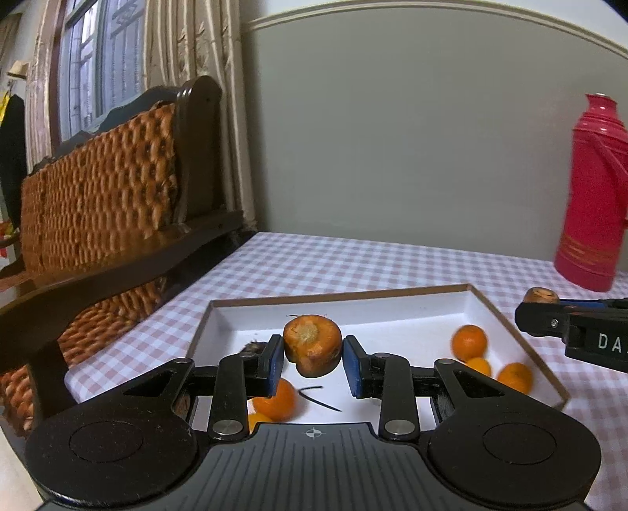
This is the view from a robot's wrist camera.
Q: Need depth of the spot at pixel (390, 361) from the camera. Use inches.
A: I'd estimate 3.9in.
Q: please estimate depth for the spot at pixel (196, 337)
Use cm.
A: About 28.0cm.
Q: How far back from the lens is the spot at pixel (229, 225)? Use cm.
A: The camera is 63.2cm from the spot at pixel (229, 225).
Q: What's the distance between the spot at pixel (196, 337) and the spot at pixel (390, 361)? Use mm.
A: I get 236mm.
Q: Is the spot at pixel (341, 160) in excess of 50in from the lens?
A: no
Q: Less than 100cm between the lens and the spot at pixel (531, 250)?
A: yes
